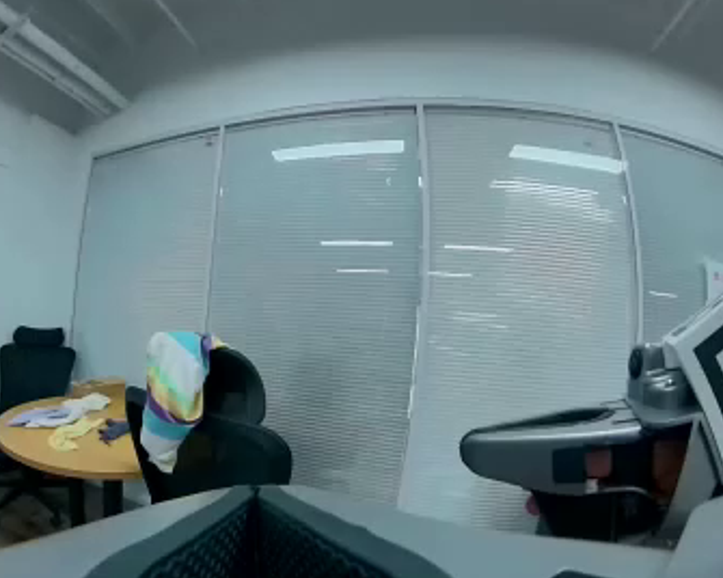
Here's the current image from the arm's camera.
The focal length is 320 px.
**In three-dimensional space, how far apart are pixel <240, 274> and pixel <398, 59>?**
Roughly 1.51 m.

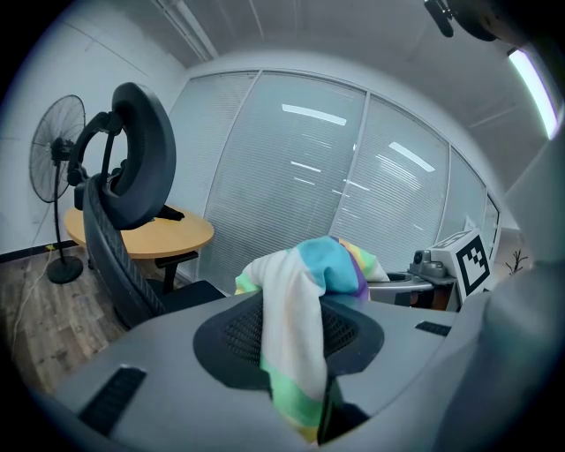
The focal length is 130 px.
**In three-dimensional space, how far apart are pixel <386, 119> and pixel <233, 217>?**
Roughly 1.63 m.

